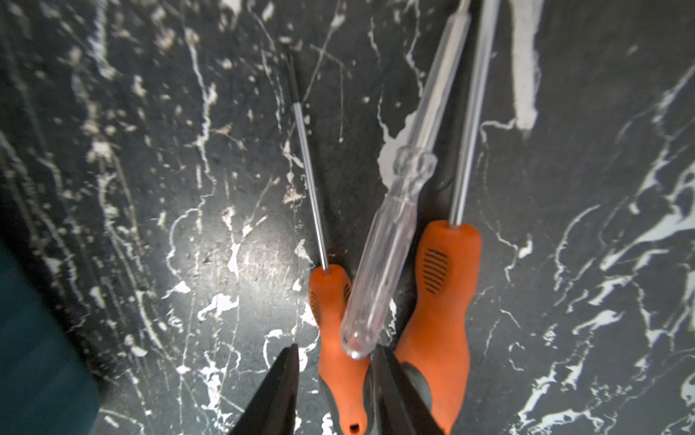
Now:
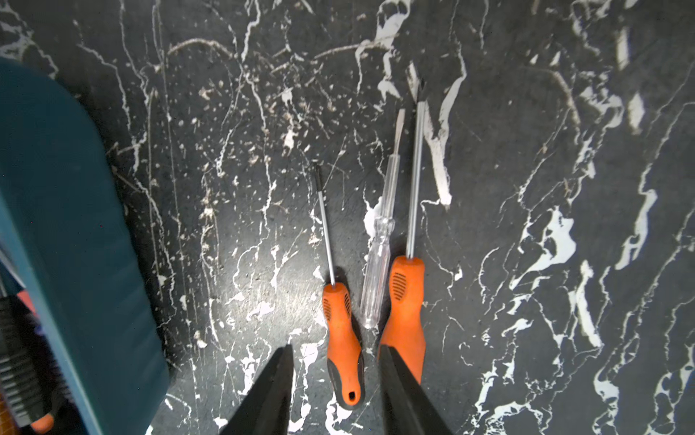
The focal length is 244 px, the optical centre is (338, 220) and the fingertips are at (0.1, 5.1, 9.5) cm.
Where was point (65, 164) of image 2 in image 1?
out of view
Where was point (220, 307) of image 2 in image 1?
[155, 303]
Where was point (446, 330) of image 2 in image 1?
[494, 327]
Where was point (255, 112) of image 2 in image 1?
out of view
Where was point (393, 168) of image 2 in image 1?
[447, 46]
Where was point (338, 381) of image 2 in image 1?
[334, 409]
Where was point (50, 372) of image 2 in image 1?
out of view
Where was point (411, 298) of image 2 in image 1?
[454, 292]
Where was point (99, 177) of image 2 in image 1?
out of view
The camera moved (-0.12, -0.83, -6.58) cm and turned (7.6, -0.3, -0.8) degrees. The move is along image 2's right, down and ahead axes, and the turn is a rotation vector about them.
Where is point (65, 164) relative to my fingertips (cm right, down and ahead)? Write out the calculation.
Match in image 1: out of view, so can't triangulate
Estimated depth ≈ 11.5 cm
Right of the camera = (x - centre x) · depth / focal length = (65 - 338) · 11.5 / 244 = -12.9 cm
Down from the camera = (y - centre y) · depth / focal length = (164 - 220) · 11.5 / 244 = -2.6 cm
From the fingertips = (right, down, depth) - fingertips = (-12.9, -2.6, 11.5) - (0.1, 5.1, 9.5) = (-13.0, -7.7, 2.0) cm
Between the fingers? no
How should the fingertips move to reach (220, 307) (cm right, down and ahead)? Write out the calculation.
Match in image 1: (155, 303)
Lens distortion: small
Corrected for the turn = (155, 303) rotated by (-7.6, 0.3, 0.8) degrees = (145, 338)
Shift in x = 145 - 220 = -75 px
Pixels from centre = 145 - 338 = -193 px
Depth = (focal length · move right - pixels from centre · move ahead) / shift = (244 · (-0.12) - (-193) · (-6.58)) / (-75) = (-29.28 - 1269.94) / (-75) = -1299.22 / (-75) = 17.3 cm
Right of the camera ≈ -8.4 cm
Down from the camera ≈ 5.8 cm
From the fingertips = (right, down, depth) - fingertips = (-8.4, 5.8, 17.3) - (0.1, 5.1, 9.5) = (-8.5, 0.7, 7.8) cm
Between the fingers? no
